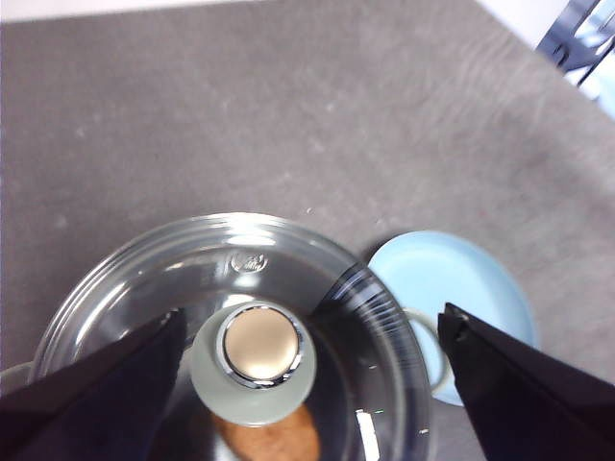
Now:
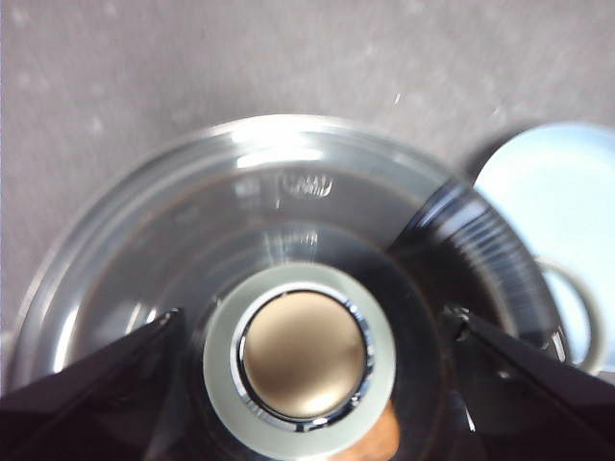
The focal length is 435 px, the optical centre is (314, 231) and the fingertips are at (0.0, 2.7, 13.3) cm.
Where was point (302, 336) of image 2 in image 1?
[261, 333]
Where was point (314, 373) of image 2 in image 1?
[267, 354]
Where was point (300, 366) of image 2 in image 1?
[259, 349]
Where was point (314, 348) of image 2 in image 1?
[268, 340]
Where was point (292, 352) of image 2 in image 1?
[255, 342]
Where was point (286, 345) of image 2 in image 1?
[251, 337]
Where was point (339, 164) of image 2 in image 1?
[277, 246]
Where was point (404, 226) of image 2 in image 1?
[322, 297]
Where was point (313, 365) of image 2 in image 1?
[267, 349]
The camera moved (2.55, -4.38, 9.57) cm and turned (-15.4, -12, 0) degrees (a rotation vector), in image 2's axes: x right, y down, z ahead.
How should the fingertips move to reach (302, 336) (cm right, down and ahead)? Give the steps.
Same point in image 1: (261, 333)
Lens distortion: small
Without the rotation = (261, 333) rotated by (15.4, 12, 0) degrees = (353, 214)
Parallax in y = 214 - 336 = -122 px
Pixels from centre = 214 - 231 = -17 px
Depth = (focal length * move down - pixels from centre * move ahead) / parallax = (435 * (-4.38) - (-17) * 9.57) / (-122) = (-1905.3 - (-162.69)) / (-122) = -1742.61 / (-122) = 14.3 cm
Right of the camera = (x - centre x) * depth / focal length = (302 - 314) * 14.3 / 435 = -0.4 cm
Down from the camera = (y - centre y) * depth / focal length = (336 - 231) * 14.3 / 435 = 3.5 cm
Offset = (right, down, depth) - fingertips = (-0.4, 3.5, 14.3) - (0.0, 2.7, 13.3) = (-0.4, 0.8, 1.0) cm
Would closing now pinch that exact spot? maybe
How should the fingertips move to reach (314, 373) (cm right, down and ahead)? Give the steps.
Same point in image 1: (267, 354)
Lens distortion: small
Without the rotation = (267, 354) rotated by (15.4, 12, 0) degrees = (359, 234)
Parallax in y = 234 - 373 = -139 px
Pixels from centre = 234 - 231 = 3 px
Depth = (focal length * move down - pixels from centre * move ahead) / parallax = (435 * (-4.38) - 3 * 9.57) / (-139) = (-1905.3 - 28.71) / (-139) = -1934.01 / (-139) = 13.9 cm
Right of the camera = (x - centre x) * depth / focal length = (314 - 314) * 13.9 / 435 = 0.0 cm
Down from the camera = (y - centre y) * depth / focal length = (373 - 231) * 13.9 / 435 = 4.5 cm
Offset = (right, down, depth) - fingertips = (0.0, 4.5, 13.9) - (0.0, 2.7, 13.3) = (0.0, 1.8, 0.6) cm
Would closing now pinch that exact spot? no
